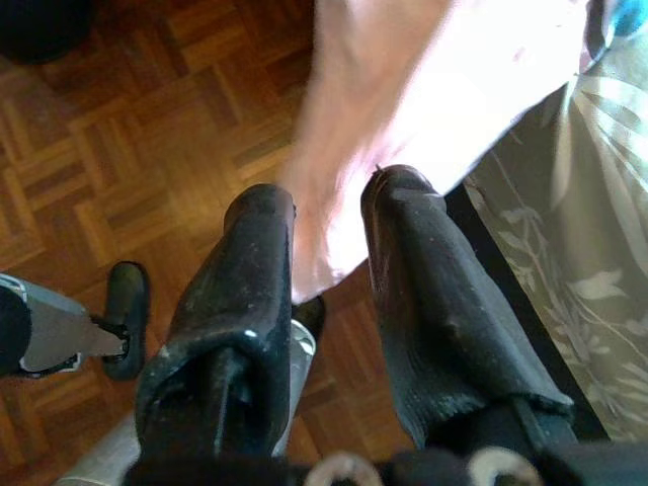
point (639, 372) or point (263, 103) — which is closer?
point (639, 372)

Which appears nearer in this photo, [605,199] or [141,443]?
[141,443]

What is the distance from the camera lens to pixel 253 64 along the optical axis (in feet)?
2.469

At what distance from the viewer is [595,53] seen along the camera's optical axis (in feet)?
0.895

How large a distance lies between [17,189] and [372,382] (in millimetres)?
748

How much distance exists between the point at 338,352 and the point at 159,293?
0.333m

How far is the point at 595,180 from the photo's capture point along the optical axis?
1.051ft

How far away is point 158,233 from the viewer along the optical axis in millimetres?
732

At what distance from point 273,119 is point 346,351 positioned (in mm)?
432

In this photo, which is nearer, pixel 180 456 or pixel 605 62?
pixel 180 456

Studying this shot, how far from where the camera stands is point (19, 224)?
76.0 cm

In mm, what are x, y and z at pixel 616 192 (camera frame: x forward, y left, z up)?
(312, -229, 36)

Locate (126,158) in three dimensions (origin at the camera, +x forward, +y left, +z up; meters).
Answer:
(0.754, 0.365, 0.151)

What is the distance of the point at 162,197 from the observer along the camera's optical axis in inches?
29.07

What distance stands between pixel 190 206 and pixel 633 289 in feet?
2.112

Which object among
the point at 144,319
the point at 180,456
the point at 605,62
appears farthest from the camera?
the point at 144,319

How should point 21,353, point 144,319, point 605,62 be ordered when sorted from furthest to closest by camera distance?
point 144,319 → point 21,353 → point 605,62

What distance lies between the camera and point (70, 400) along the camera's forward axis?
2.303 ft

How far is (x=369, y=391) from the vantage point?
688 mm

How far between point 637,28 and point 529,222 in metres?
0.191

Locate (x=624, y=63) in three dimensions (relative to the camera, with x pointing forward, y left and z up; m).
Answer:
(0.282, -0.212, 0.123)

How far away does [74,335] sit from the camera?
1.499 feet

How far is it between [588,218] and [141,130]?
0.726 metres
